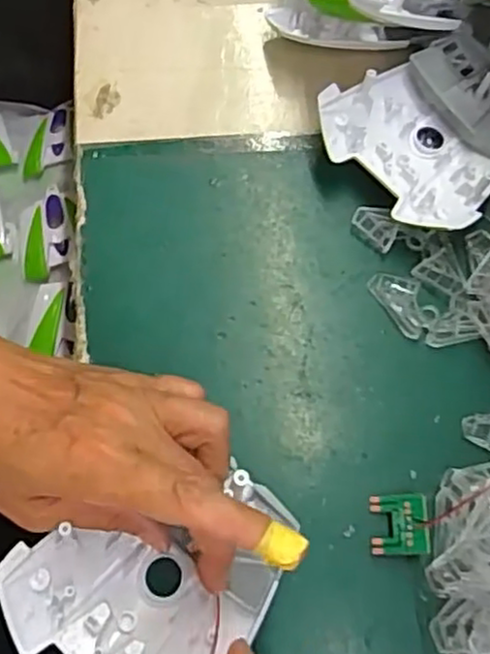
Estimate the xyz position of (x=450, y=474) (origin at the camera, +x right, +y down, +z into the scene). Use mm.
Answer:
(94, 65, 330)

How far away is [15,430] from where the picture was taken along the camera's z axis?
275mm

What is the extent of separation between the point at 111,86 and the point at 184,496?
0.25 m

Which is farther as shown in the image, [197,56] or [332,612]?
[197,56]

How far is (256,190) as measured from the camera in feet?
1.25

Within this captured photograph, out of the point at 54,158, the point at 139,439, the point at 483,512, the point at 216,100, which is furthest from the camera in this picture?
the point at 54,158

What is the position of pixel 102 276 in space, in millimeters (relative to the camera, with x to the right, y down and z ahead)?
(-77, -28, 365)

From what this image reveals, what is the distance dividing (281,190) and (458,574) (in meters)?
0.21

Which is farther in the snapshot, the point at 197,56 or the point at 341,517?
the point at 197,56

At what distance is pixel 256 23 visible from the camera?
41.1 cm

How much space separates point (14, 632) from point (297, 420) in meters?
0.15

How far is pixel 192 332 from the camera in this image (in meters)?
0.36

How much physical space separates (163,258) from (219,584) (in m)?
0.16

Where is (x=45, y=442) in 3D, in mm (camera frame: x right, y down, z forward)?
(-77, 43, 271)

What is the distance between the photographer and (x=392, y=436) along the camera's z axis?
0.34 m

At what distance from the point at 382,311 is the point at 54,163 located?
51.7 cm

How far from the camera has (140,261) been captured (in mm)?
369

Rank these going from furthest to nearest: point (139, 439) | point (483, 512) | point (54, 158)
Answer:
point (54, 158)
point (483, 512)
point (139, 439)

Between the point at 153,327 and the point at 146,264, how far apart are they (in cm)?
3.6

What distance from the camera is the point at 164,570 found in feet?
1.05

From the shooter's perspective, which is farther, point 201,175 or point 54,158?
point 54,158

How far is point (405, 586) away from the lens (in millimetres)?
322

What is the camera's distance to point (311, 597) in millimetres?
320
